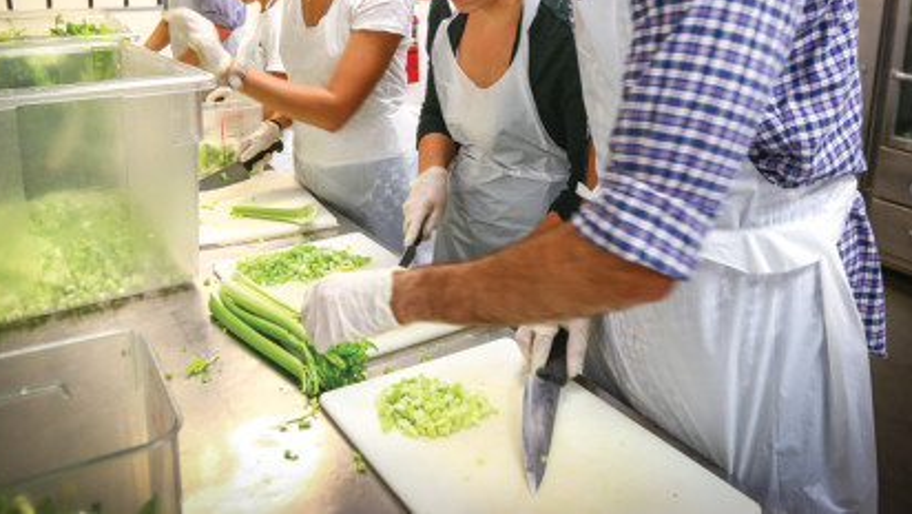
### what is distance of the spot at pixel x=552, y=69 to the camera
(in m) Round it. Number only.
1.88

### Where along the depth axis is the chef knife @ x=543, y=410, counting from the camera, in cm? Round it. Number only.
140

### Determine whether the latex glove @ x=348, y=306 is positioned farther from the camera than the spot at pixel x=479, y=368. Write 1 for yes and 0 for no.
0

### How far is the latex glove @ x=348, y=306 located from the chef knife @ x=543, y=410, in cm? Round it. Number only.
31

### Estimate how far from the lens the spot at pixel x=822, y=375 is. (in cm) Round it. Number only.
142

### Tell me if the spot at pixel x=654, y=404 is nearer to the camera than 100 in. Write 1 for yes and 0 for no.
1

